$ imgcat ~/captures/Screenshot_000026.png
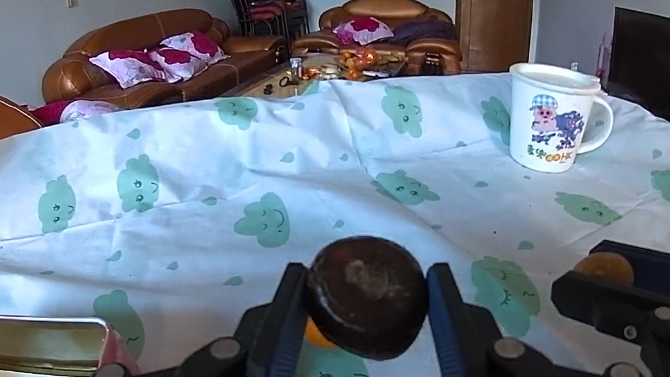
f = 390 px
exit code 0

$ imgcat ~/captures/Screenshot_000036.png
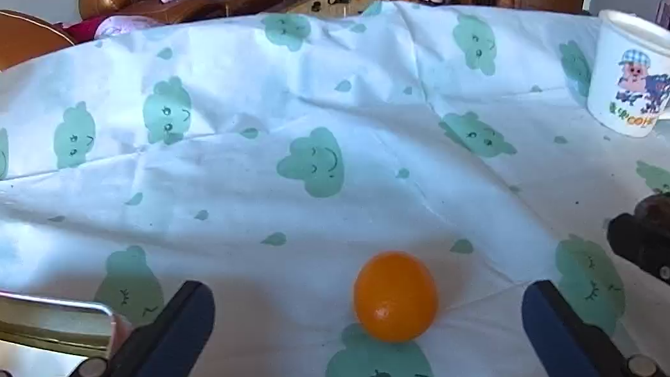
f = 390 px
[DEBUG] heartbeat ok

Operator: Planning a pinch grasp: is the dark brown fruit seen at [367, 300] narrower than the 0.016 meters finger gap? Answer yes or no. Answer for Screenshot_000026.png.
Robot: no
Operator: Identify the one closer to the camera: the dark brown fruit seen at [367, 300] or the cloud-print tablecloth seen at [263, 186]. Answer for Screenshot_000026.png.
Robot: Looks like the dark brown fruit.
